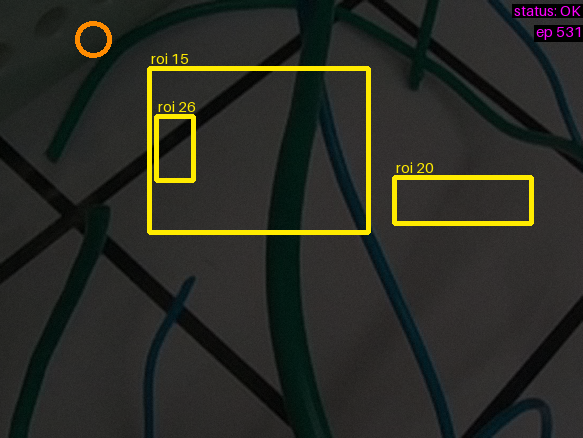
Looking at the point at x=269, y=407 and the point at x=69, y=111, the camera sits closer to the point at x=269, y=407.
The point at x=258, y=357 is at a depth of seven inches.
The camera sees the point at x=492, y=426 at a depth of seven inches.
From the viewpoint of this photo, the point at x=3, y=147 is eight inches away.
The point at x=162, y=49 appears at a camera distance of nine inches.
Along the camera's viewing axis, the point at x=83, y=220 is eight inches out.
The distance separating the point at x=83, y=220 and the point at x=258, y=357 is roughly two inches.
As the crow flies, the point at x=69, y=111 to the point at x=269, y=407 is three inches.
